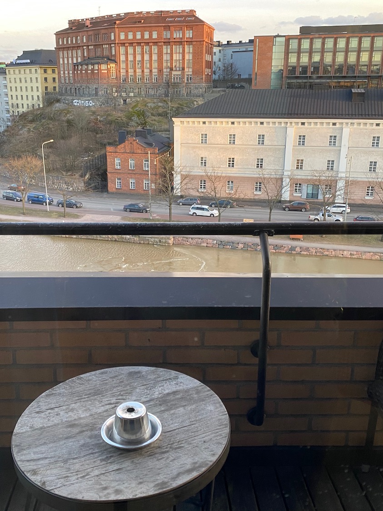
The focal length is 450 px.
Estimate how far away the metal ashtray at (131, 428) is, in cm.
82.5
